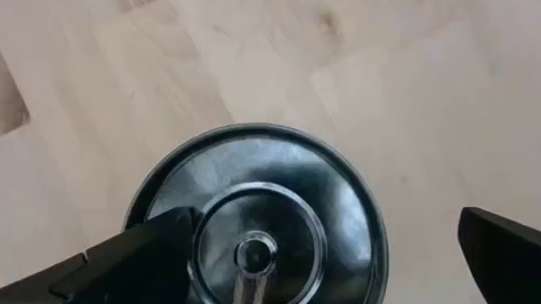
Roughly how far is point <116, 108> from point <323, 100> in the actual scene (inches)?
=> 3.6 inches
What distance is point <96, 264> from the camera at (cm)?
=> 7.1 centimeters
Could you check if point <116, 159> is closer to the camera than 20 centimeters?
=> yes
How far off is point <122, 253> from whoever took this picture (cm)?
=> 7.6 centimeters
